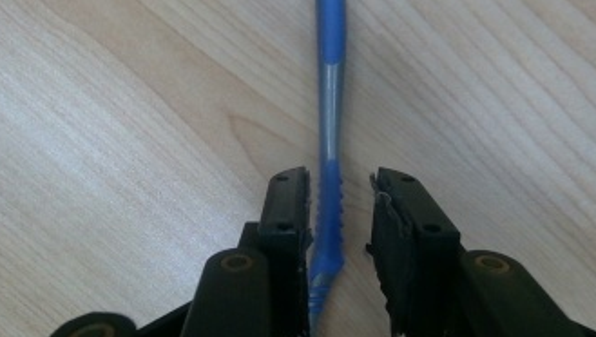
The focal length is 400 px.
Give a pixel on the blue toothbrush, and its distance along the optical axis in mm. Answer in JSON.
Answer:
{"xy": [330, 140], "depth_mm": 135}

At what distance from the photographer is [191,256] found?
13.6 centimetres

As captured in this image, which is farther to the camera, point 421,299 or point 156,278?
point 156,278

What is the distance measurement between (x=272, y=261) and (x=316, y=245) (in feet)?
0.204

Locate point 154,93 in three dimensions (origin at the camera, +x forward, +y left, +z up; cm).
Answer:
(13.5, 4.9, 2.5)

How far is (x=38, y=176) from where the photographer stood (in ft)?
0.440

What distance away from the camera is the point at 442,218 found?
3.07 inches

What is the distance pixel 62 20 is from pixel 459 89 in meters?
0.137

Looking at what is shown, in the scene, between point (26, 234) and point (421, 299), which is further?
point (26, 234)

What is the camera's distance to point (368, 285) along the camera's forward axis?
5.40 inches

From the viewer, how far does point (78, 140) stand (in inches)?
5.30

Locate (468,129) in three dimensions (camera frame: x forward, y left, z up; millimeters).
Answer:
(138, -60, 14)

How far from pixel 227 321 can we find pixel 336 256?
3.23 inches

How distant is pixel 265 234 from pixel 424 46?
0.097 metres

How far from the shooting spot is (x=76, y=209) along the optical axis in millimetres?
135

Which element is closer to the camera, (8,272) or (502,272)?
(502,272)

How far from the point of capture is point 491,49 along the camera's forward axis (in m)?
0.138

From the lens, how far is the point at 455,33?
0.451 feet
